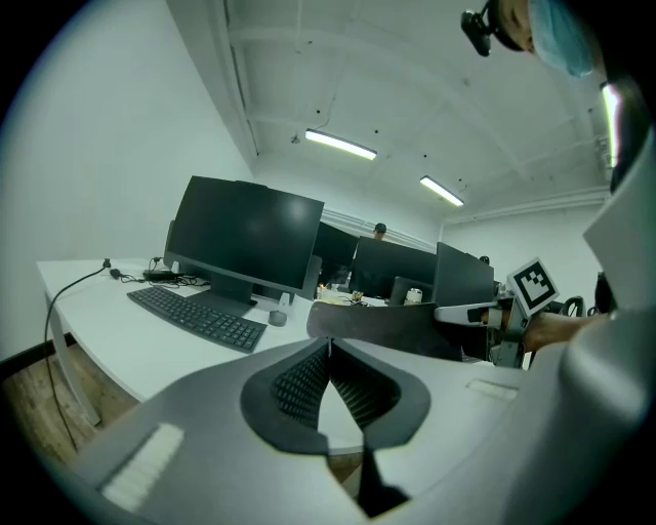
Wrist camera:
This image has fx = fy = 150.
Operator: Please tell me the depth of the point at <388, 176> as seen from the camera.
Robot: 339.2 cm
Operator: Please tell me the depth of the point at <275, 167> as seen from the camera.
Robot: 338.2 cm
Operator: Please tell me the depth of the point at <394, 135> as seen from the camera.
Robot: 226.2 cm
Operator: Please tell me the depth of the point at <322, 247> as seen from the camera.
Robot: 94.4 cm
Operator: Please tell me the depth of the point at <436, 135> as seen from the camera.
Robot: 191.7 cm
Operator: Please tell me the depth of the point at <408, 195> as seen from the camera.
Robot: 376.1 cm
